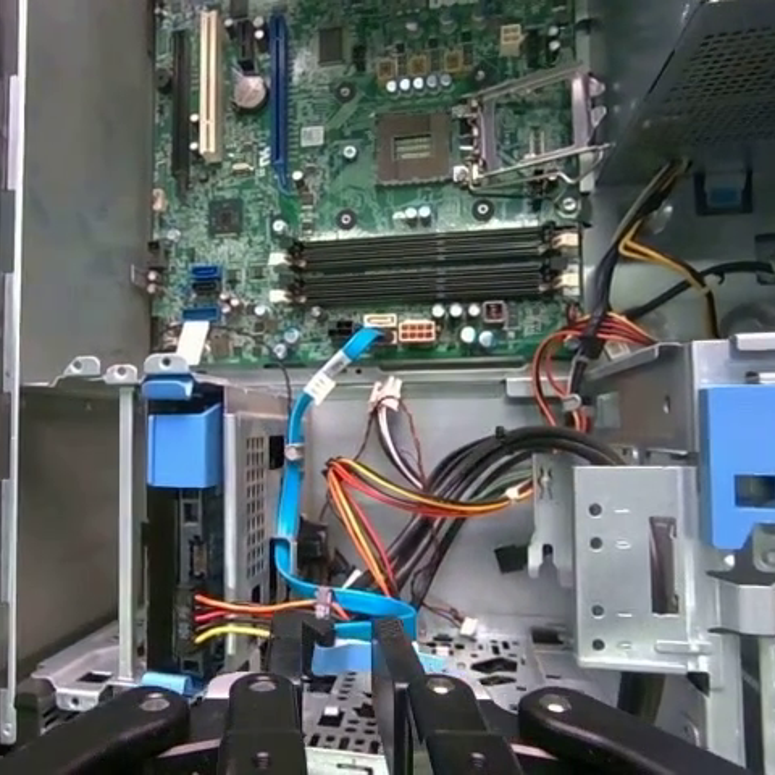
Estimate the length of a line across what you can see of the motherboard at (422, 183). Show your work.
Real size ≈ 24.4 cm
Endpoints: (155, 183), (578, 183)
Size in the image = 578 − 155 = 423 px
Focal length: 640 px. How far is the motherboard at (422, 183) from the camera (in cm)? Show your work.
Depth = focal length × real size ÷ size in the image = 640 × 24.4 ÷ 423 = 36.9 cm
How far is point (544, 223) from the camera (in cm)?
33.1
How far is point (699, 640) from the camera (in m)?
0.185
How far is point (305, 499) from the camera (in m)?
0.366
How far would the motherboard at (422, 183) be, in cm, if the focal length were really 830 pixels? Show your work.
Depth = focal length × real size ÷ size in the image = 830 × 24.4 ÷ 423 = 47.9 cm
